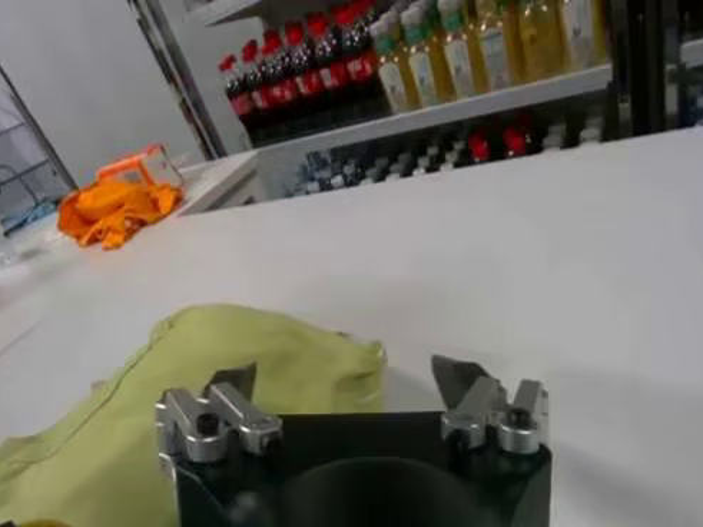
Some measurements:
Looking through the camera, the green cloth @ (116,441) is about 290 millimetres away.
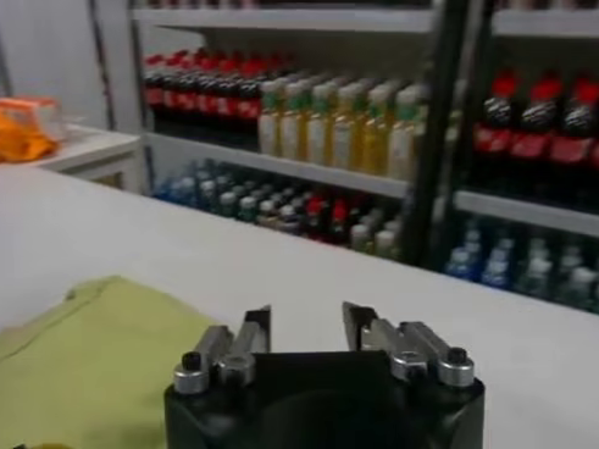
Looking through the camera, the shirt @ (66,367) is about 321 millimetres away.
